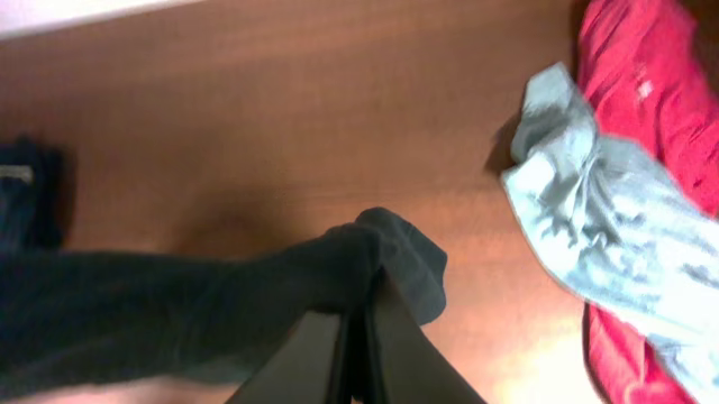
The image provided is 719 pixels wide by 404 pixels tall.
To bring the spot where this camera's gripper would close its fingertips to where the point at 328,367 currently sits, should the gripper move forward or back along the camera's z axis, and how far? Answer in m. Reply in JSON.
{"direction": "back", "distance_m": 0.040}

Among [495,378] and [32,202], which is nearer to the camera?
[495,378]

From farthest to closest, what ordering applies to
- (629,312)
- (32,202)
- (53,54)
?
1. (53,54)
2. (32,202)
3. (629,312)

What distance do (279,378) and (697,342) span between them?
21.10 inches

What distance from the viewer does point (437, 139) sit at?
0.550m

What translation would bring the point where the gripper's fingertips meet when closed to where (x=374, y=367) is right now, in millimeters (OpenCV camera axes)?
(3, -9, -39)

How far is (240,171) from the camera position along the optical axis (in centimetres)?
57.7

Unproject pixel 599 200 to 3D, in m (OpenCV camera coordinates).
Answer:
(0.308, 0.000, 0.459)

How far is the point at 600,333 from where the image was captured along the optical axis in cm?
44.9

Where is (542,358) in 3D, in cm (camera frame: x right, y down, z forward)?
(23.9, 20.4, 46.6)

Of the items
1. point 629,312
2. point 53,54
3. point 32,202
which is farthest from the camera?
point 53,54

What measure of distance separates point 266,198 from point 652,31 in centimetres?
59.6

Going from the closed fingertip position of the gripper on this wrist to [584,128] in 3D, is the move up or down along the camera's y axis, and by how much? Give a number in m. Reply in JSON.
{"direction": "up", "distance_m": 0.127}

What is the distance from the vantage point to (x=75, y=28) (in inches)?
26.75

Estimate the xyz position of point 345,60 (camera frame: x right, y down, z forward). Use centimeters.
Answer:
(-1.8, -23.2, 59.9)

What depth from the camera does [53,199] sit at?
592 millimetres

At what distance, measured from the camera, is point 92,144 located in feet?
2.041

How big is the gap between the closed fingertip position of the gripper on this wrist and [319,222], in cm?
45.0

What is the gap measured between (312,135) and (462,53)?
27.1cm

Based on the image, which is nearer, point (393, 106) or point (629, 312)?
point (629, 312)

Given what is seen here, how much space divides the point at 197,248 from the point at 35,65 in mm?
500

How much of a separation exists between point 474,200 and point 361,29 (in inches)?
13.38

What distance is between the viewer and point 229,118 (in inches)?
23.67

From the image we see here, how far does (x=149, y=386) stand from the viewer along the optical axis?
1.694ft

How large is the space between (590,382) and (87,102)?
893mm

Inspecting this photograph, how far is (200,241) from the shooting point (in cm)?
55.8

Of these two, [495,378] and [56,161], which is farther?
[56,161]
